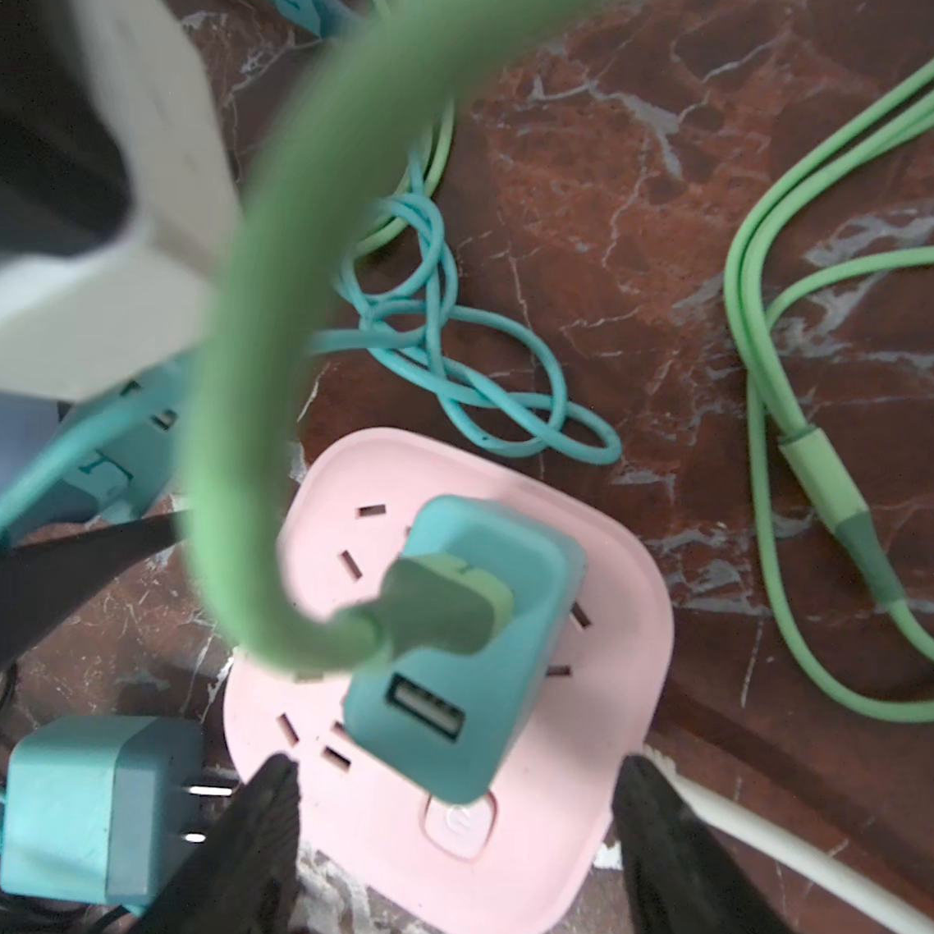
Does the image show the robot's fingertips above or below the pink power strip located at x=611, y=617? below
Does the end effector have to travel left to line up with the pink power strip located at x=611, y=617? no
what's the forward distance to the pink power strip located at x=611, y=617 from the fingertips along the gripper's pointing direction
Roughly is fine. 3 centimetres
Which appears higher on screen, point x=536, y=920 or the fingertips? the fingertips
